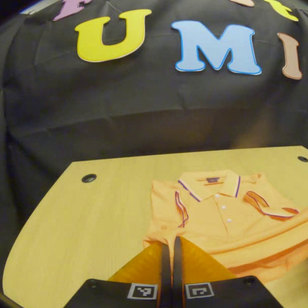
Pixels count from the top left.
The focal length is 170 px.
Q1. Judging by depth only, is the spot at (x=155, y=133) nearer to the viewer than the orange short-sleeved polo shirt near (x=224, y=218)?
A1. Nope.

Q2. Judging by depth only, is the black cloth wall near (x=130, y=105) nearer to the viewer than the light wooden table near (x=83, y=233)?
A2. Nope.

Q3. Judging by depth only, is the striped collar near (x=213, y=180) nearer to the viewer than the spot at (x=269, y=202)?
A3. Nope.

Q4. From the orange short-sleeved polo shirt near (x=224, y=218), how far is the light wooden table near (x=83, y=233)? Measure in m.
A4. 0.325 meters.

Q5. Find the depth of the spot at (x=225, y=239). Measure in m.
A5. 0.255 meters.

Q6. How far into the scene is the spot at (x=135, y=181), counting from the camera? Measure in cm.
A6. 51.1 centimeters.

